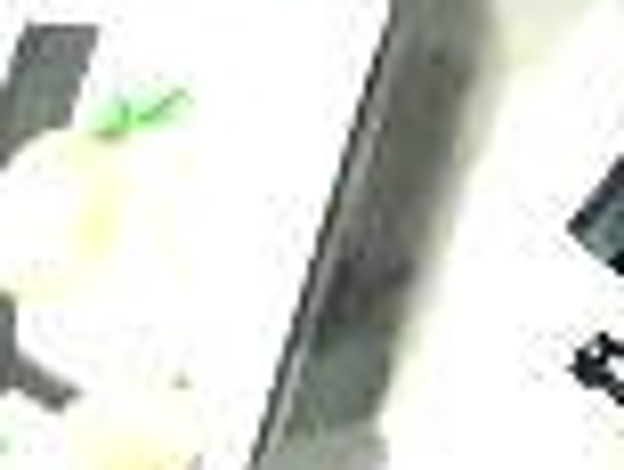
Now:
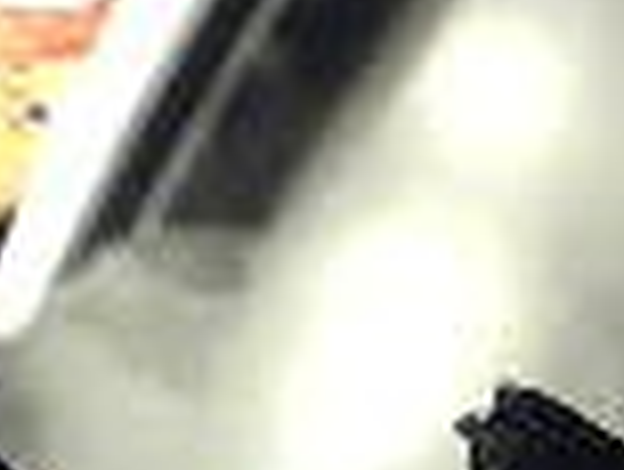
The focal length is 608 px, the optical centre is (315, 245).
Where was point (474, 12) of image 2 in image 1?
[480, 220]
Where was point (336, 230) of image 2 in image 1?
[425, 414]
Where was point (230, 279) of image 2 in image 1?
out of view
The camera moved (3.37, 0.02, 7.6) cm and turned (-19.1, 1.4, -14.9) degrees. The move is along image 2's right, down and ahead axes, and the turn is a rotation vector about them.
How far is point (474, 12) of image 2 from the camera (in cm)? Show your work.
In image 1: (480, 220)
Lens distortion: too large to triangulate
Depth by eye: about 25.3 cm
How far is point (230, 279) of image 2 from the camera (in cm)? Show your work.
In image 1: out of view, so can't triangulate
Depth by eye: about 31.1 cm
